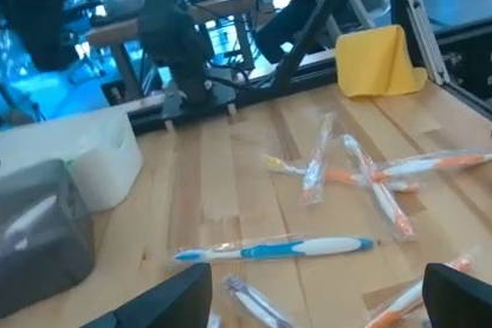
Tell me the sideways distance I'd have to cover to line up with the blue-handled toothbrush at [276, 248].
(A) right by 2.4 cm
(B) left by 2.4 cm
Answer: (B) left by 2.4 cm
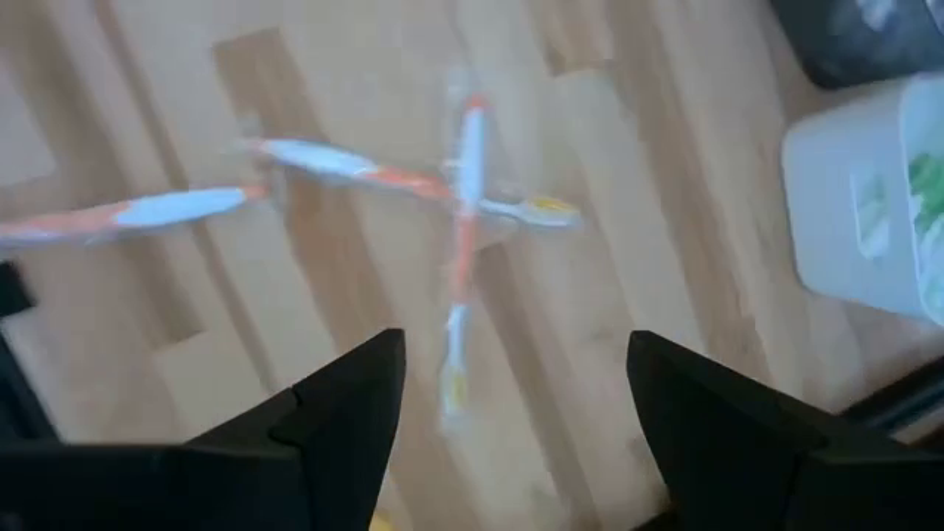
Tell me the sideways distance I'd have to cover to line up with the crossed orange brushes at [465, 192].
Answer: Left by 1.5 cm.
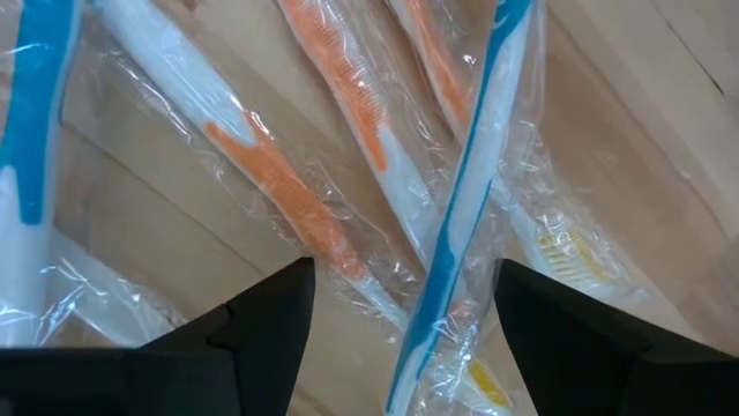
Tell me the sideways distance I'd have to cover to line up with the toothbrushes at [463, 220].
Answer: Right by 1.5 cm.
